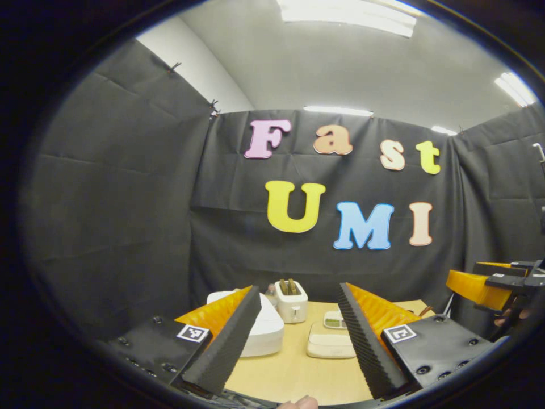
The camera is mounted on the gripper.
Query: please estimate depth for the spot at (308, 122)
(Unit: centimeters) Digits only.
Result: 94.3
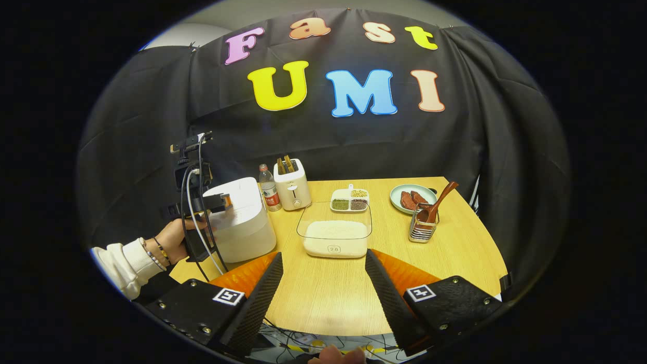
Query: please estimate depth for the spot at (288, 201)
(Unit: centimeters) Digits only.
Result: 63.7
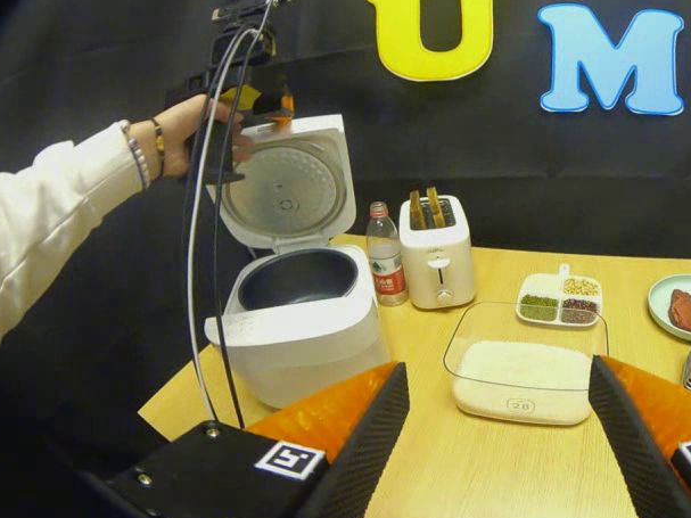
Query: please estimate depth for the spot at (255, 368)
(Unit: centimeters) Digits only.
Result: 41.9
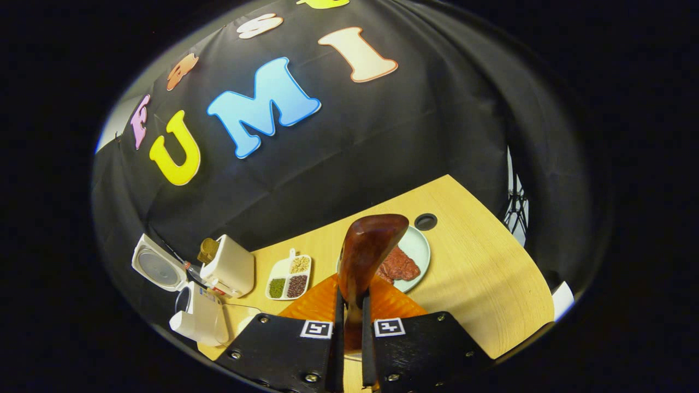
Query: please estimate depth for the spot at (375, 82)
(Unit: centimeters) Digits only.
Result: 41.6
